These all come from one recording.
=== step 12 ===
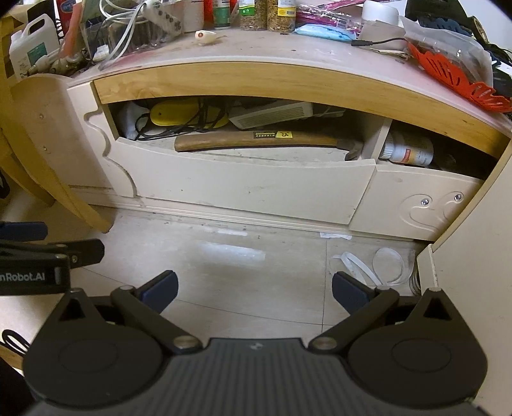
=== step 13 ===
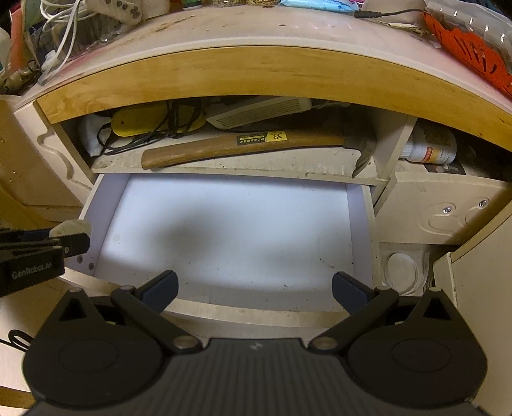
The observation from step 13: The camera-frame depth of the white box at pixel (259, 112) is 297 millimetres.
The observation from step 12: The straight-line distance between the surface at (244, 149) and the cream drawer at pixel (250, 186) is 64 millimetres.
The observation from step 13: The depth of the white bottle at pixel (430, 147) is 256 millimetres.
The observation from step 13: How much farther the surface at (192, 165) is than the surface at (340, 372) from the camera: 264 millimetres.
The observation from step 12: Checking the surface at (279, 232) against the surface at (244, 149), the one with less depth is the surface at (244, 149).
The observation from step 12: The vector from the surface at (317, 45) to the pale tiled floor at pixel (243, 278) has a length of 438 millimetres.
